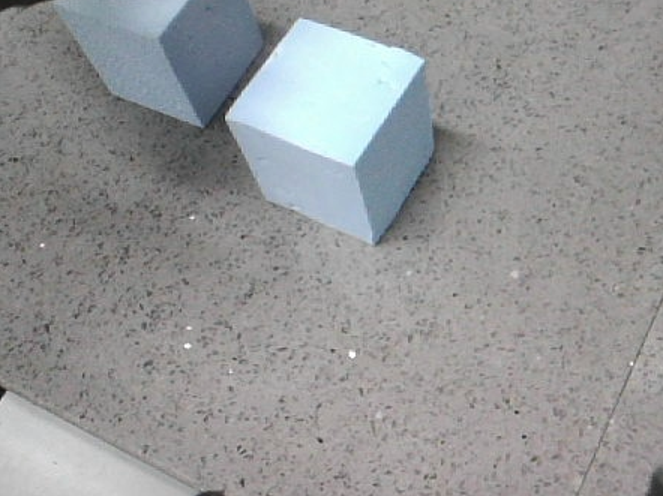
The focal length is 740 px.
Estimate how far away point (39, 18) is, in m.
0.42
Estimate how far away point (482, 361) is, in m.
0.31
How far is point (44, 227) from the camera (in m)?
0.36
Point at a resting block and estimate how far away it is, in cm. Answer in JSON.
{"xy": [330, 123], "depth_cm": 29.4}
